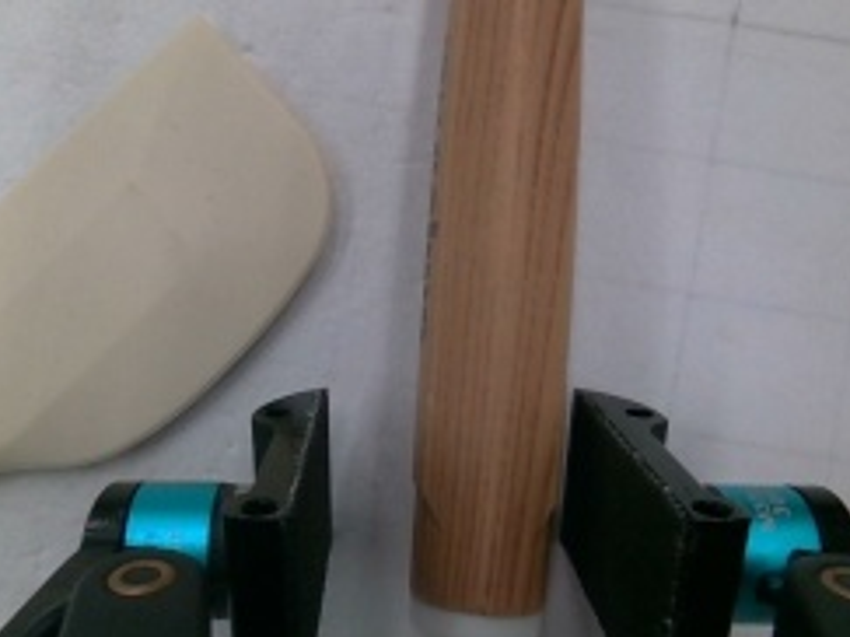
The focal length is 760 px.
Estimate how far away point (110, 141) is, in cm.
11.1
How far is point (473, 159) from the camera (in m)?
0.093
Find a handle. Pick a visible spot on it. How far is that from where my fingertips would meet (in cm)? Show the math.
Where the fingertips would meet: pixel (442, 469), depth ~ 11.4 cm
Handle: pixel (494, 372), depth ~ 8.8 cm
Forward = object depth - fingertip depth = 8.8 - 11.4 = -2.6 cm
Right of the fingertips ~ 0.4 cm
Down from the fingertips ~ -1.3 cm
Distance = sqrt(forward**2 + right**2 + down**2) = sqrt((-2.6)**2 + 0.4**2 + (-1.3)**2) = 2.9 cm
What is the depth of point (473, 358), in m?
0.089
